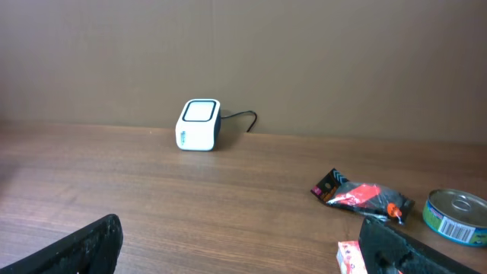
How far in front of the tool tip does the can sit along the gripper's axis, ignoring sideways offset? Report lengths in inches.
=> 7.3 inches
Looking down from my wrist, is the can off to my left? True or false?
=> false
